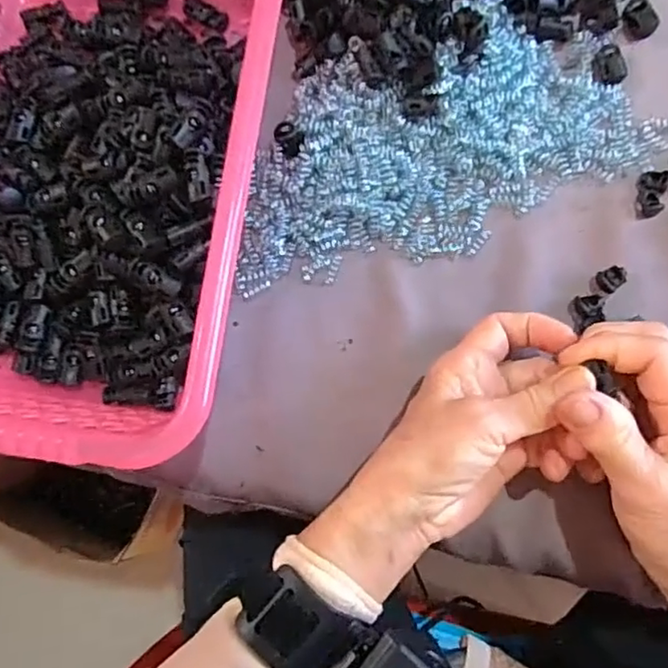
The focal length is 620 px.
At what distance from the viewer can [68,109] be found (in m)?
0.345

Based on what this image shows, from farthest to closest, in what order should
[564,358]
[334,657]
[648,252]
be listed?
1. [648,252]
2. [564,358]
3. [334,657]

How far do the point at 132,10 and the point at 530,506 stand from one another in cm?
36.4

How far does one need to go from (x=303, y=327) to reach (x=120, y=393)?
0.347 feet

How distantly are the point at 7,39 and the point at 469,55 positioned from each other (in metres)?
0.284

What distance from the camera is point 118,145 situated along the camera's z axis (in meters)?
0.328

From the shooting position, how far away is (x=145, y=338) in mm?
330

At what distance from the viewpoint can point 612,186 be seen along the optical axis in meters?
0.341

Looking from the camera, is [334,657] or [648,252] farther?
[648,252]

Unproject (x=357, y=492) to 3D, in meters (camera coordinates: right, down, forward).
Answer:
(0.010, 0.071, 0.267)

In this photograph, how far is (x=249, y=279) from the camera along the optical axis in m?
0.351

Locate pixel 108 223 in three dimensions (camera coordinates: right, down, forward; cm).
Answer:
(-11.3, -5.3, 31.6)

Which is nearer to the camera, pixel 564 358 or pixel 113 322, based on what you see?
pixel 564 358

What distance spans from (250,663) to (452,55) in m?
0.319

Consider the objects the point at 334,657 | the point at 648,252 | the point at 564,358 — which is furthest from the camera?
the point at 648,252

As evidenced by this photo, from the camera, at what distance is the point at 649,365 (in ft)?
0.871

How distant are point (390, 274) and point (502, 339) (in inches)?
2.90

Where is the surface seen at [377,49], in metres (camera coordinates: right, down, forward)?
(0.023, -0.149, 0.346)

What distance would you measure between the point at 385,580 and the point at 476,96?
25.8cm

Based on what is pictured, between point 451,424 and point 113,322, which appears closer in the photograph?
point 451,424

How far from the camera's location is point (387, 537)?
265 millimetres

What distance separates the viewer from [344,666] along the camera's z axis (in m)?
0.254

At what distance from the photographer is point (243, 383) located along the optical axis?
13.19 inches
